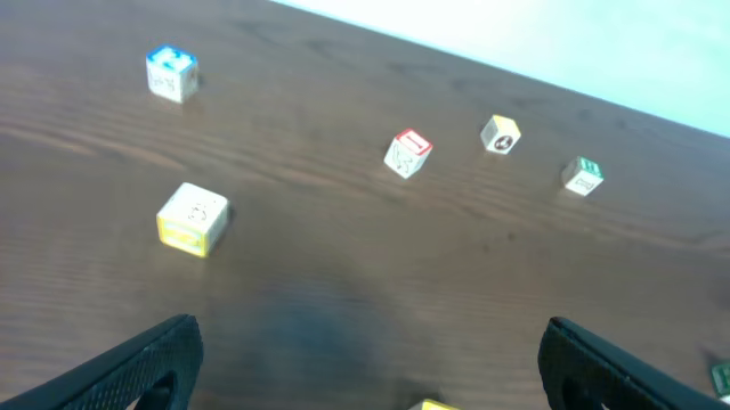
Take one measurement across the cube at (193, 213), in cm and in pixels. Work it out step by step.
Actual span ~ 4.1 cm
Opposite edges: (180, 248), (203, 189)
Span in pixels = sqrt((203 - 180)**2 + (248 - 189)**2) = 63 px
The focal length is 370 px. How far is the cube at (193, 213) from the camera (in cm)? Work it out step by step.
Depth = focal length * actual span / span in pixels = 370 * 4.1 / 63 = 24.1 cm
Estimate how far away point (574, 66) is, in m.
0.65
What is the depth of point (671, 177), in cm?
55.8
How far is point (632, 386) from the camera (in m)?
0.06
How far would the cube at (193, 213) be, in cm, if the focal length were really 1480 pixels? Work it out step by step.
Depth = focal length * actual span / span in pixels = 1480 * 4.1 / 63 = 96.3 cm
